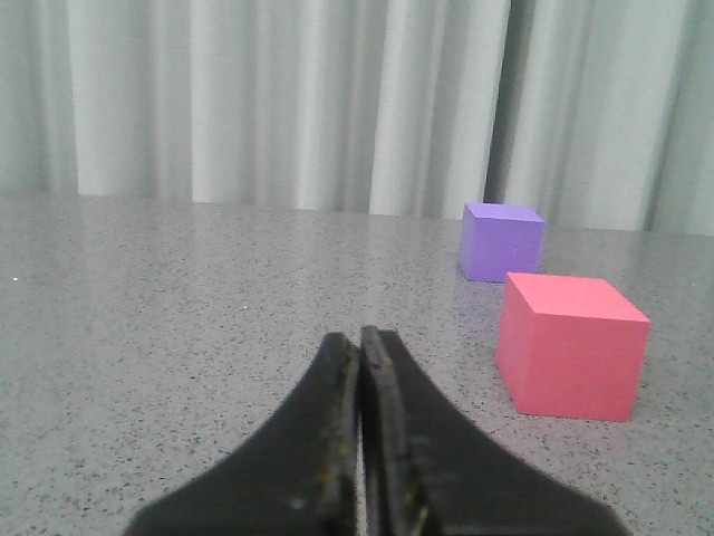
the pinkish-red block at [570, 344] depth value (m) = 0.285
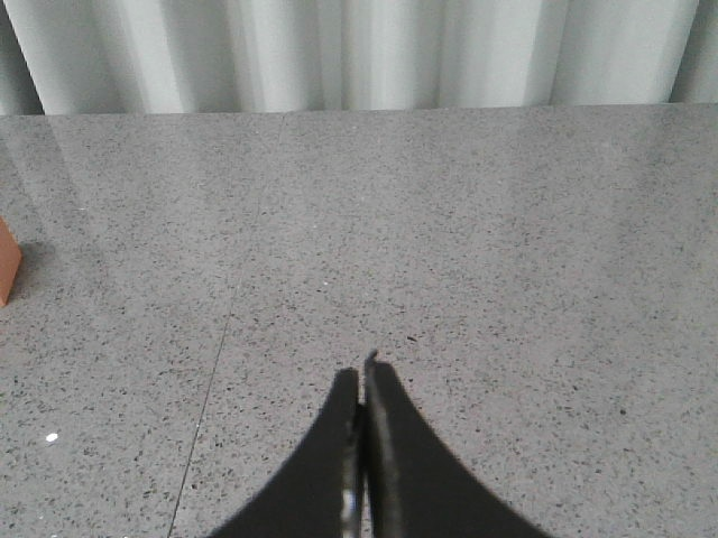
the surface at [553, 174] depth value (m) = 0.519
